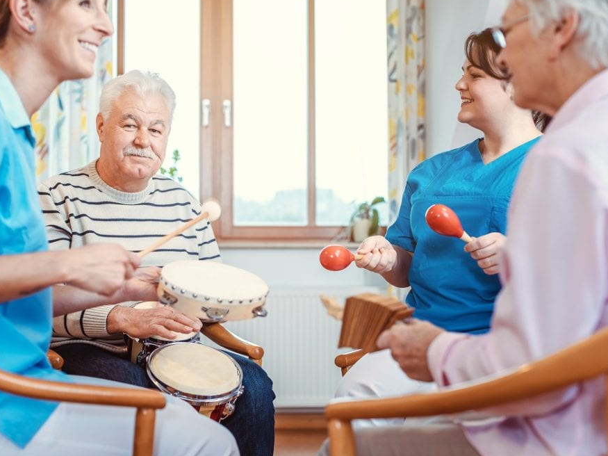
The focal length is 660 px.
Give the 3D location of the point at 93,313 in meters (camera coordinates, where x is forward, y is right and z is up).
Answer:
(1.88, -0.61, -0.25)

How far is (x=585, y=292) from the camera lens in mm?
814

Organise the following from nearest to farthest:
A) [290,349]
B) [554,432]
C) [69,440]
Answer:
[554,432] → [69,440] → [290,349]

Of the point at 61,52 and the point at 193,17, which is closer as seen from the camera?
the point at 61,52

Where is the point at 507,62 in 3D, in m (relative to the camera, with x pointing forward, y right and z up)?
(1.11, 0.34, 0.28)

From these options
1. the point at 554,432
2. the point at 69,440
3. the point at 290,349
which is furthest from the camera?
the point at 290,349

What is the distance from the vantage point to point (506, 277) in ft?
2.94

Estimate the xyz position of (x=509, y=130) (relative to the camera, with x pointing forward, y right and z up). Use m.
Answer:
(1.82, 0.56, 0.27)

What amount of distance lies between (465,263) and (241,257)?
2213 millimetres

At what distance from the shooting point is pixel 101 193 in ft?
6.83

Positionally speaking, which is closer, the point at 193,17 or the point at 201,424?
the point at 201,424

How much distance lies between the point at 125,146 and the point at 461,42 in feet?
7.03

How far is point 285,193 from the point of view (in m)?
4.09

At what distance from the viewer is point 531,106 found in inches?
43.6

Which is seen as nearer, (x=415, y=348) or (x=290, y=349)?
(x=415, y=348)

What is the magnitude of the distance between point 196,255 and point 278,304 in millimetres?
1568

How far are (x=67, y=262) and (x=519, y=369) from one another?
72cm

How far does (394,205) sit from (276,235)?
739 millimetres

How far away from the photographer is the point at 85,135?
355 cm

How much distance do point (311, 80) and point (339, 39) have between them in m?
0.32

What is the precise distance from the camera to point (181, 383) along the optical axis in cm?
161

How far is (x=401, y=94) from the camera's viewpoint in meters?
3.89

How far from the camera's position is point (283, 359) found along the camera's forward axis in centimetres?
373
